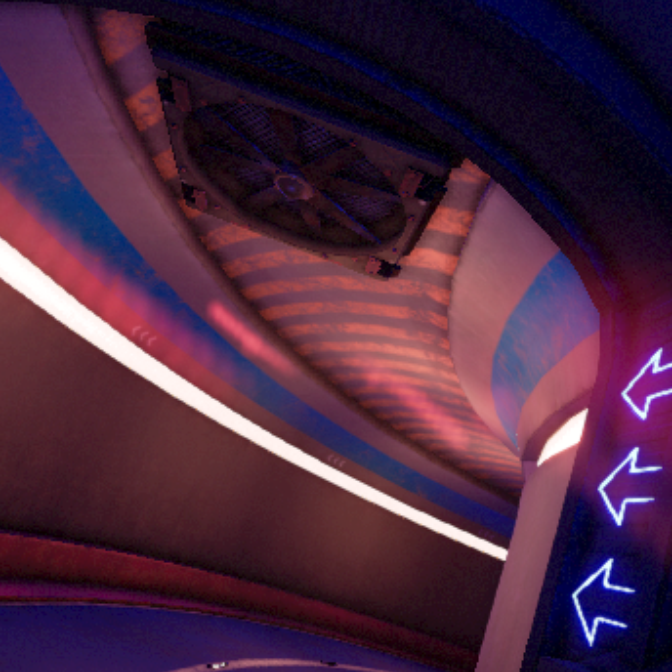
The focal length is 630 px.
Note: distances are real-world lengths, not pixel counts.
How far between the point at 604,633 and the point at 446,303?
1130cm

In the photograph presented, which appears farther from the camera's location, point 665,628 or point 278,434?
point 278,434

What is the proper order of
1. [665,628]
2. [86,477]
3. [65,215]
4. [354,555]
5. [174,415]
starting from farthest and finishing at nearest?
[354,555]
[174,415]
[86,477]
[65,215]
[665,628]

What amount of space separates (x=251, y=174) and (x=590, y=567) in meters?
10.8

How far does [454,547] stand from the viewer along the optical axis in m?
41.9

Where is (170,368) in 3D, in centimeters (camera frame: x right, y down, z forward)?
(-653, 133, 2438)

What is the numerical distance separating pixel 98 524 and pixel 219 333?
27.9ft

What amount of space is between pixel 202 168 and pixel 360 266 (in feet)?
14.4

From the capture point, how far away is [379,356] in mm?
25542

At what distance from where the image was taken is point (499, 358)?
16.2m

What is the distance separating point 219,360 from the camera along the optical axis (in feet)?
85.8

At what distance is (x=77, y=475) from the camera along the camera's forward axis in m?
21.4

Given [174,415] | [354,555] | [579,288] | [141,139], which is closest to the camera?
[579,288]

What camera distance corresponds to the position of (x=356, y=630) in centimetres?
3634

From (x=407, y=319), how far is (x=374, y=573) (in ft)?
76.5

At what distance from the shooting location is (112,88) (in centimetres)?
1317

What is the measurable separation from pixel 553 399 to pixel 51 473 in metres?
16.0

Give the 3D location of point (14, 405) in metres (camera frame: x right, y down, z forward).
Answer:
(-9.44, 2.07, 17.99)

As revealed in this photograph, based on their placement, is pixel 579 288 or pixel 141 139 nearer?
pixel 579 288

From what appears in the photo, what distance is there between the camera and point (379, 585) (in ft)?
126

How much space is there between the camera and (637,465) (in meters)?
7.84

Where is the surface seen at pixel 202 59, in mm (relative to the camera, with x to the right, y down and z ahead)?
(-2297, -4671, 10828)
